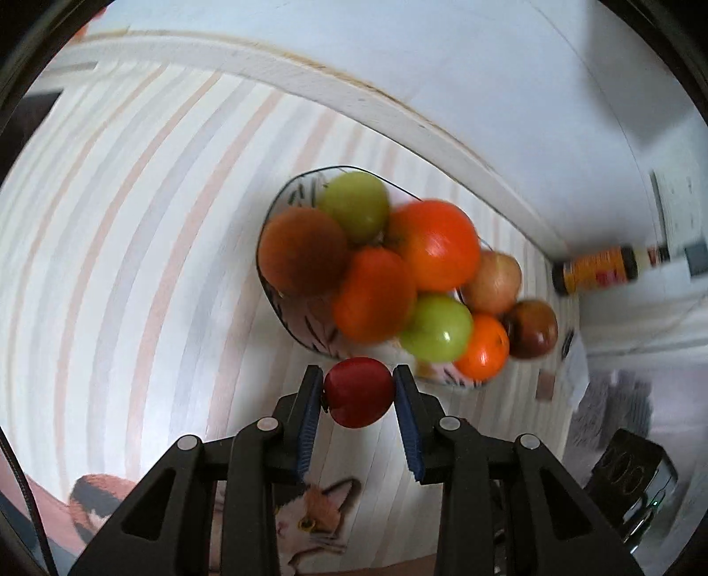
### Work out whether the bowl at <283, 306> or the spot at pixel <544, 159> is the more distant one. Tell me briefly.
The spot at pixel <544, 159> is deeper.

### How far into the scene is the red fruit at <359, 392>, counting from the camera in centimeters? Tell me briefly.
Looks like 10.6 cm.

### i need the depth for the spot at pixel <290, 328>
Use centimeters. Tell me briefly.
Its depth is about 18.7 cm.

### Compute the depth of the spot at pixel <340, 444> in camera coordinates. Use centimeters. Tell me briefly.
Looks like 19.5 cm.

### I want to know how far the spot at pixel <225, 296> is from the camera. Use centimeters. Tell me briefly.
Roughly 17.6 cm.

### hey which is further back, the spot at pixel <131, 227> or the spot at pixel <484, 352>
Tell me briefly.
Farther: the spot at pixel <484, 352>

